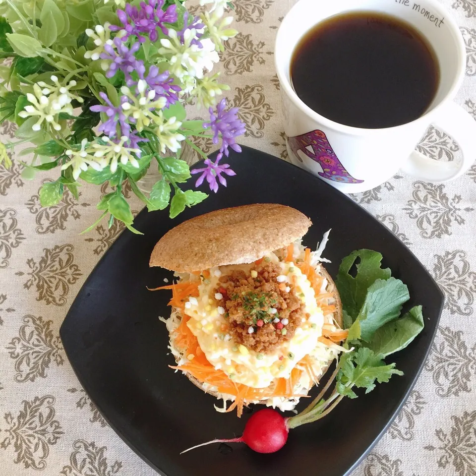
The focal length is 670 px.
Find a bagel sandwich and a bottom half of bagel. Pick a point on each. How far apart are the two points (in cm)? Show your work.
Bagel sandwich: at (250, 305), depth ≈ 37.5 cm
Bottom half of bagel: at (278, 385), depth ≈ 38.8 cm
Offset in the image plane ≈ 5.1 cm
Depth offset = 38.8 - 37.5 = 1.3 cm
Straight-line distance = √(offset in the image plane² + depth offset²) = √(5.1² + 1.3²) = 5.3 cm
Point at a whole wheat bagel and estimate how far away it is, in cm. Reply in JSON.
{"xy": [336, 319], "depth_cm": 40.5}
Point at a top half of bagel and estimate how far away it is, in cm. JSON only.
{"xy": [229, 237], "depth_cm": 36.0}
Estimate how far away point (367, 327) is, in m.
0.389
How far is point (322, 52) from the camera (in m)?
0.360
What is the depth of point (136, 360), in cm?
40.6
